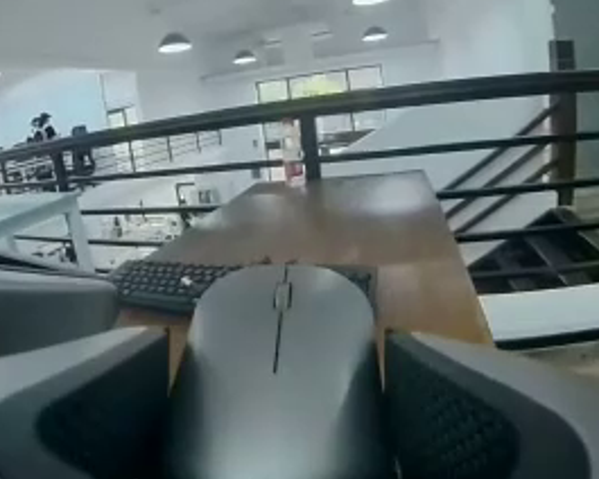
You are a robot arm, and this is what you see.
Input: In terms of distance to the camera, which is greater: the spot at pixel [161, 129] or the spot at pixel [143, 150]?
Output: spot at pixel [143, 150]
Input: Can the camera see the black keyboard right now? (yes/no)
Output: Yes
Input: depth of the spot at pixel [385, 64]
(in m) Leave out the unit.
Output: 7.46
